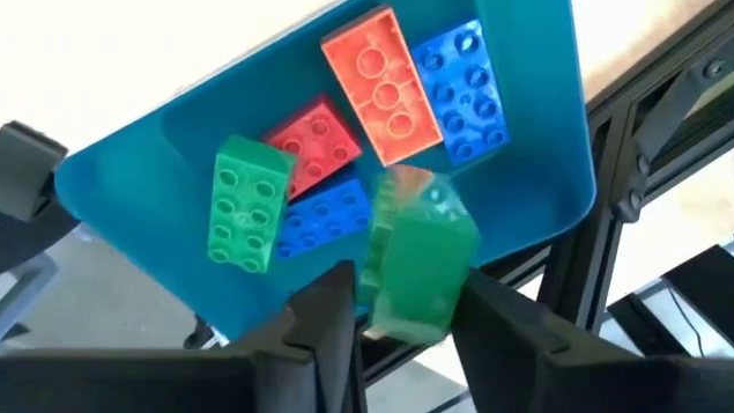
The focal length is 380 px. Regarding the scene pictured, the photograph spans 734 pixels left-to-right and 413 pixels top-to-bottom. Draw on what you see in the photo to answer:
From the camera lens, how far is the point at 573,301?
15.8 cm

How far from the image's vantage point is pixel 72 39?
16.2 centimetres

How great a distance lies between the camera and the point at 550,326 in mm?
66

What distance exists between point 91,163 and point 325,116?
0.308 feet

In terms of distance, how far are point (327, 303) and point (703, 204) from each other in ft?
0.941

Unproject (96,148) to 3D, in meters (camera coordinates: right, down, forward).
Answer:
(-0.099, -0.021, 0.136)

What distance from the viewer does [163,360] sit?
0.034 metres

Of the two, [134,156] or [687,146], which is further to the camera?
[687,146]

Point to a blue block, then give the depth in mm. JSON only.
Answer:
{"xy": [467, 87], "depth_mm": 167}

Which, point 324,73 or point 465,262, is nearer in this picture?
point 465,262

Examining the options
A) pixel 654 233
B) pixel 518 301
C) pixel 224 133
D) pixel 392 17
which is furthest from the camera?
pixel 654 233

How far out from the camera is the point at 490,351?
0.077 metres

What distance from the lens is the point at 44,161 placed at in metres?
0.187

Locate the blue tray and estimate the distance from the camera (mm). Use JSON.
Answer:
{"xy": [541, 171], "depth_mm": 178}

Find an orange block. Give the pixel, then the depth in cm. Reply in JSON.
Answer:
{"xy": [382, 83], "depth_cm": 15.6}

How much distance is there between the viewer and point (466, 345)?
89mm

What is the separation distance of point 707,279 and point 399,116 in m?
0.352

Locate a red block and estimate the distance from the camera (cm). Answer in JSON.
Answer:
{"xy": [306, 144], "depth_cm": 17.8}

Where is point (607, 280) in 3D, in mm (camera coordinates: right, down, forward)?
(106, 33, 163)

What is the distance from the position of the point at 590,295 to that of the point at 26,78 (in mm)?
268

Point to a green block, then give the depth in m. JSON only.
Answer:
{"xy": [420, 258], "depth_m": 0.083}

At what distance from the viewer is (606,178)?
0.558 ft
